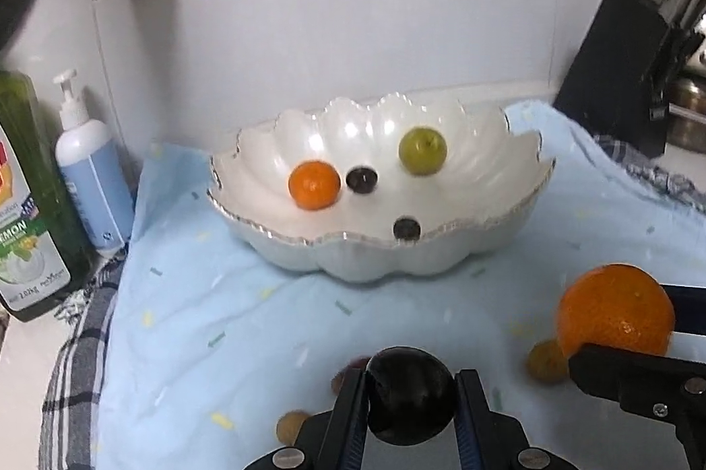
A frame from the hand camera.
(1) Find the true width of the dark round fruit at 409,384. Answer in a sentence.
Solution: For the dark round fruit at 409,384, the width is 24 mm.
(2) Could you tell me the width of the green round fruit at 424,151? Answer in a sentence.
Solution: The true width of the green round fruit at 424,151 is 47 mm.
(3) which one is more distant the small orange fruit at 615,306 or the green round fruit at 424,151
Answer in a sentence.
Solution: Seen from the camera, of the small orange fruit at 615,306 and the green round fruit at 424,151 the further one is the green round fruit.
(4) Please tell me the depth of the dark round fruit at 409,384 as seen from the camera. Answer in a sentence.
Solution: From the lens, the dark round fruit at 409,384 is about 108 mm away.
